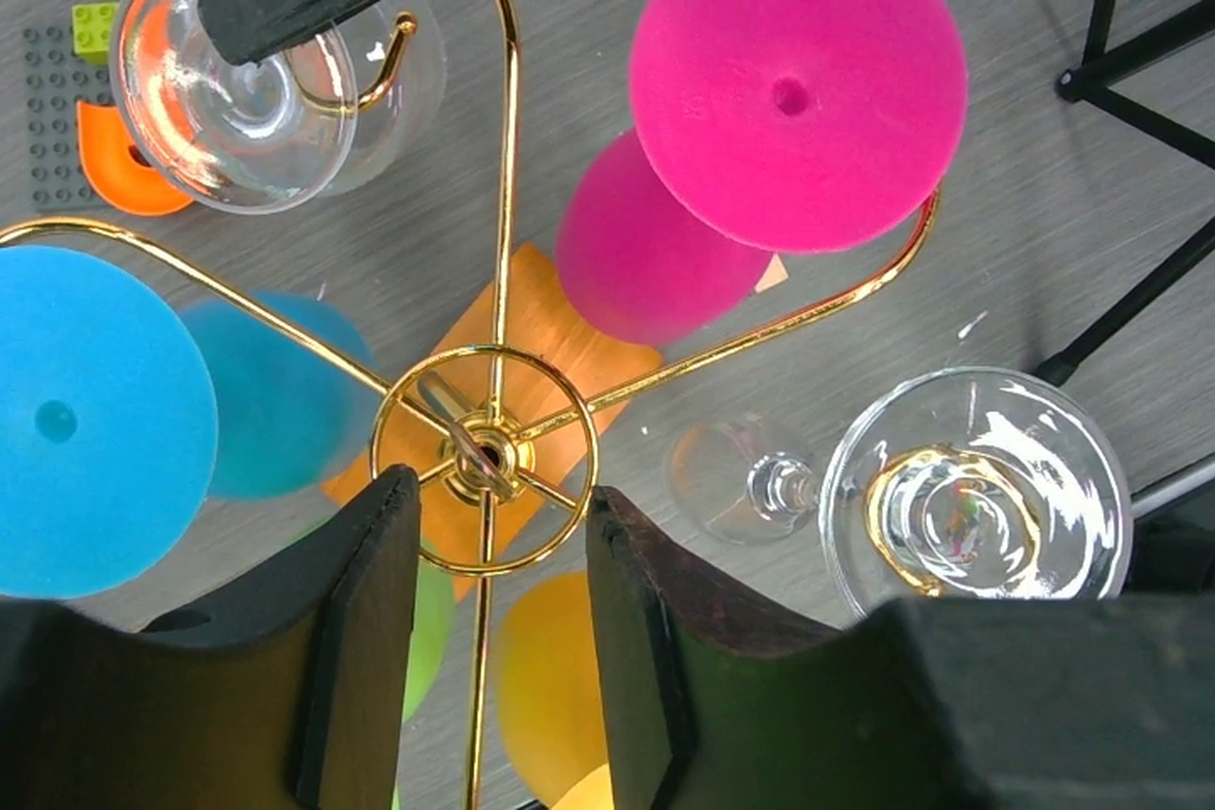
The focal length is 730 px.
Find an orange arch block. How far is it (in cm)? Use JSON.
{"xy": [132, 186], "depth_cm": 47.8}
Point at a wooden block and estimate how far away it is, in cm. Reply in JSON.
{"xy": [599, 361], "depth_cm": 48.1}
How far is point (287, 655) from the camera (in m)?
0.063
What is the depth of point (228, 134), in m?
0.167
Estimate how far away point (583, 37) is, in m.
0.501
